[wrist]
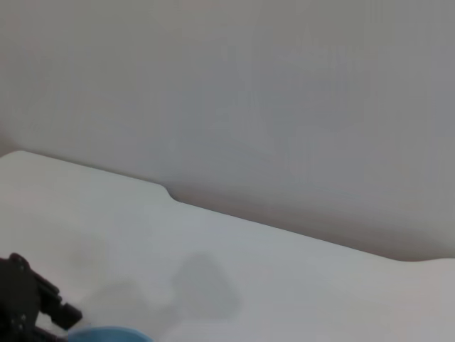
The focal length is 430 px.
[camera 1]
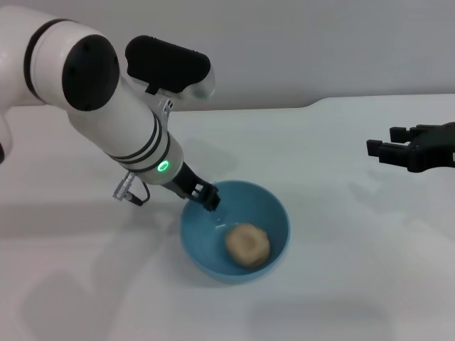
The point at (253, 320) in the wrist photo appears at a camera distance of 16.3 inches.
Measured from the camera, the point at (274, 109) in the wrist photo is 17.3 inches away.
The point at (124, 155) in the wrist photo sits 24.1 inches from the camera.
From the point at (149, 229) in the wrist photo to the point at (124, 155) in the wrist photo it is 5.1 inches.
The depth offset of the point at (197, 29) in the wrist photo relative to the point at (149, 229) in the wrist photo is -4.8 inches.
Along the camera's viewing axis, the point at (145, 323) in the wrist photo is 16.6 inches out.
